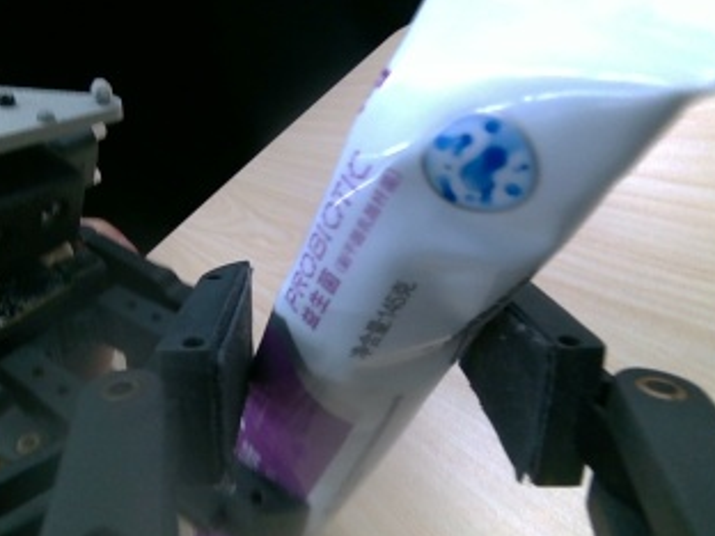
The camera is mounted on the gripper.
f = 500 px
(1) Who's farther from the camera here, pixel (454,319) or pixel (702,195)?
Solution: pixel (702,195)
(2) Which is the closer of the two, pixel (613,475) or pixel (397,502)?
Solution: pixel (613,475)
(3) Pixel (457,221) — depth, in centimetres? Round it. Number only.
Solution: 7
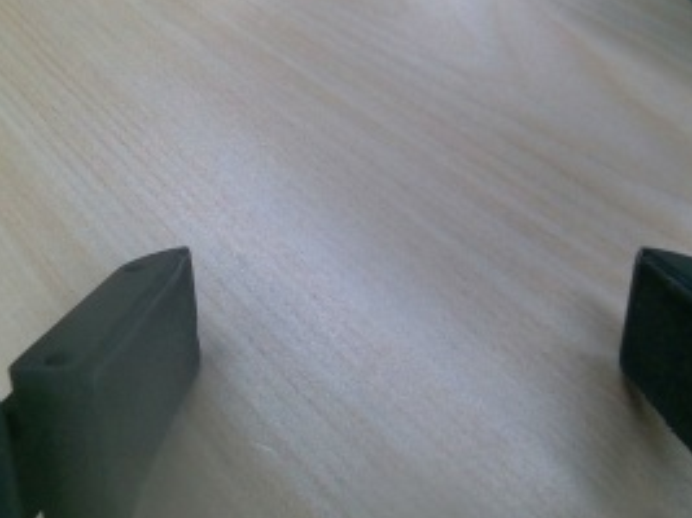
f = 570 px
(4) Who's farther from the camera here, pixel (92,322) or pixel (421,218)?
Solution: pixel (421,218)
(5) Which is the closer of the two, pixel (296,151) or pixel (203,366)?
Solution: pixel (203,366)
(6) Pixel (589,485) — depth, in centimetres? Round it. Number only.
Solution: 9
